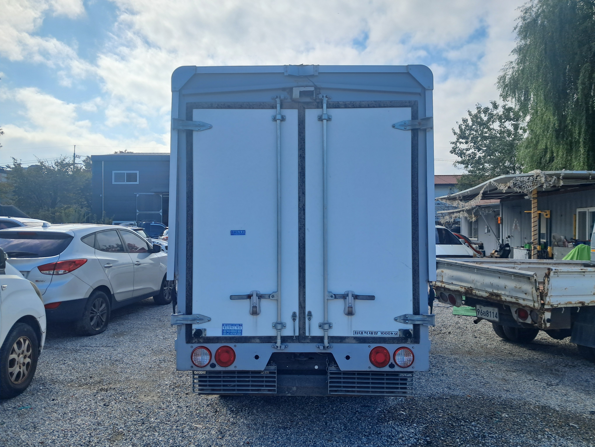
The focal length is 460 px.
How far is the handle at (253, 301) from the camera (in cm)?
310.7
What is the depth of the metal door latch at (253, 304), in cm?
310.7
